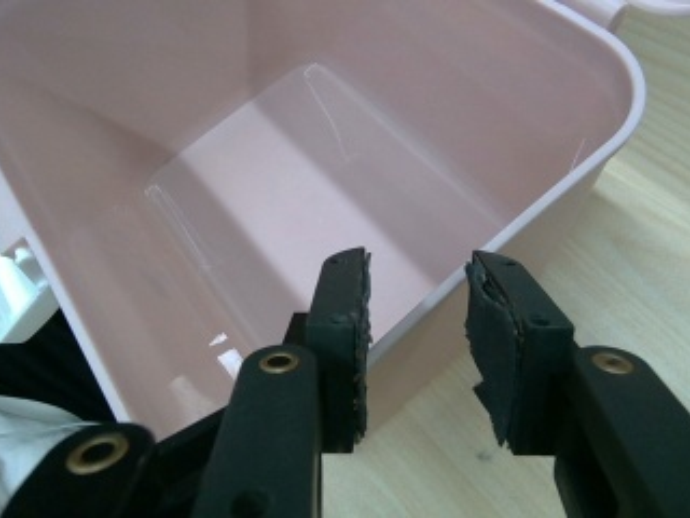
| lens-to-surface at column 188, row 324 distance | 9.6 in. |
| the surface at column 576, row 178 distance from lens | 3.5 in. |
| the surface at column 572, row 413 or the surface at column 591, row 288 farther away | The surface at column 591, row 288. |
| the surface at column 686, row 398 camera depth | 7.6 in. |
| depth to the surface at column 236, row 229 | 10.7 in. |
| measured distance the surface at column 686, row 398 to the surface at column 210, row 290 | 9.3 in. |
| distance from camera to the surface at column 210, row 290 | 10.2 in. |
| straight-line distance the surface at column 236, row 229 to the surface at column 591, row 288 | 7.5 in. |
